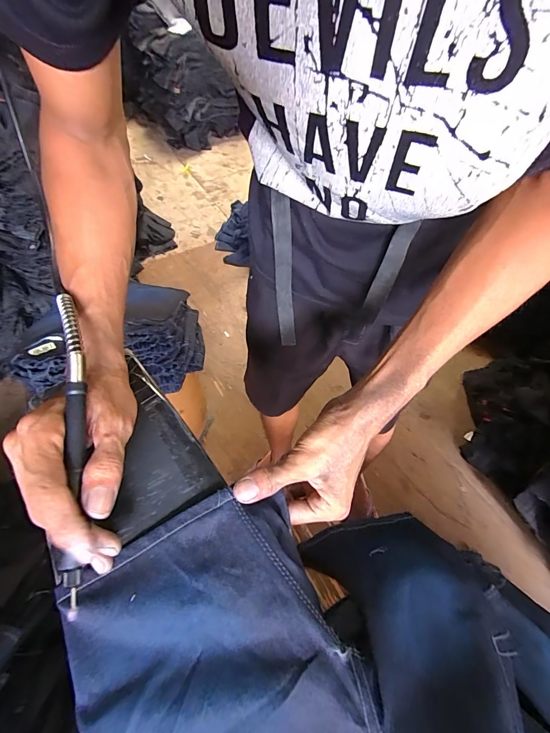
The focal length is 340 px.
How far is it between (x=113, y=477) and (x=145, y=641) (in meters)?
0.114

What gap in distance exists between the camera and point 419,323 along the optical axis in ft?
0.956

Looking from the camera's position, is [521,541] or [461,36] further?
[521,541]

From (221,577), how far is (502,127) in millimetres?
335

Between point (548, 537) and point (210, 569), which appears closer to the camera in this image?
point (210, 569)

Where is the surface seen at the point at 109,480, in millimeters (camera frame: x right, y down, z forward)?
(-111, 76, 228)

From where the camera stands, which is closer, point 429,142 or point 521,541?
point 429,142

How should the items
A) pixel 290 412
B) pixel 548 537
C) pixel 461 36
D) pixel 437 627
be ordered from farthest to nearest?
1. pixel 548 537
2. pixel 290 412
3. pixel 437 627
4. pixel 461 36

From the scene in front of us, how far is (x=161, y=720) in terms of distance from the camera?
206 millimetres

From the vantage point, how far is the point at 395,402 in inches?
11.05

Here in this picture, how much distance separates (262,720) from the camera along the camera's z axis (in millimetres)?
205

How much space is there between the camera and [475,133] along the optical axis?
0.195m

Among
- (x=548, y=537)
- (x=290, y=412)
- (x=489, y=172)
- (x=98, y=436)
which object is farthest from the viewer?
(x=548, y=537)

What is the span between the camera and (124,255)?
0.338 meters

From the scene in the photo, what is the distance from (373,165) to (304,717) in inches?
14.31

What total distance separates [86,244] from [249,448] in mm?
1075

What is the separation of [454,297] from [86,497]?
1.013 feet

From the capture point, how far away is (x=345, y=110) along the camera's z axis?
20.6 cm

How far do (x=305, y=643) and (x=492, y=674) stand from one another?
184 mm

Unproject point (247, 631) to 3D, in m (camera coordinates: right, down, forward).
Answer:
(-0.019, 0.181, 0.231)

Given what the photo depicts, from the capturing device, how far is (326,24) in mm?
169

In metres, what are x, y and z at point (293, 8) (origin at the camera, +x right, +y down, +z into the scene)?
(0.009, -0.177, 0.167)

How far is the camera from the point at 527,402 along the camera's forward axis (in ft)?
3.614
